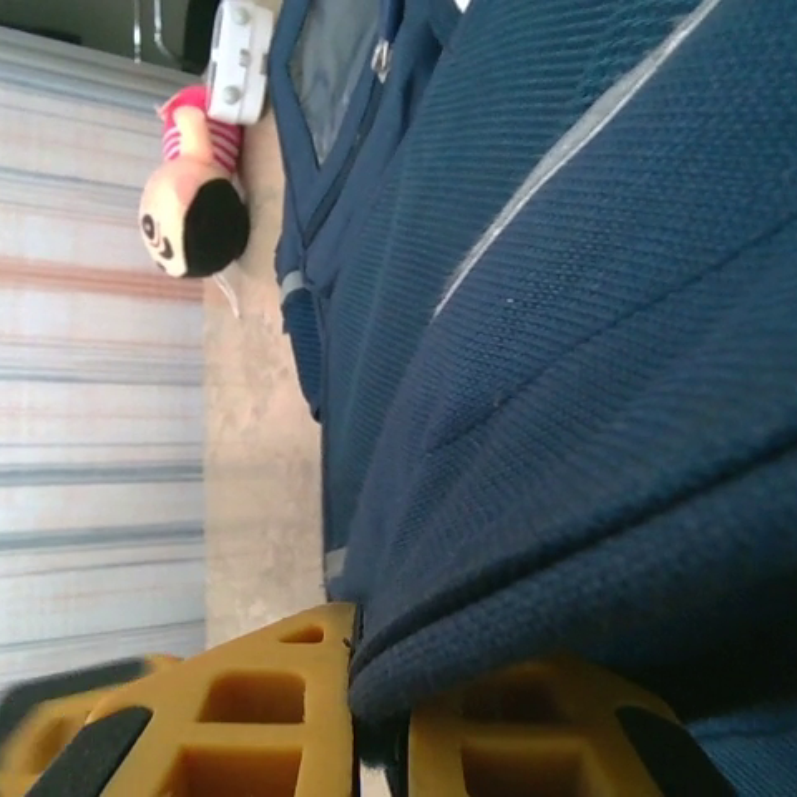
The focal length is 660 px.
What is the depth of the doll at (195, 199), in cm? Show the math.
Physical size: about 16.9 cm
Edge pixels: (195, 87), (195, 276)
Apparent size = 276 - 87 = 189 px
Distance from the camera = focal length * physical size / apparent size = 660 * 16.9 / 189 = 59.0 cm
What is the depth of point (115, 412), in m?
0.75
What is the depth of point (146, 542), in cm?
75.4
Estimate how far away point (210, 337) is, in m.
0.72
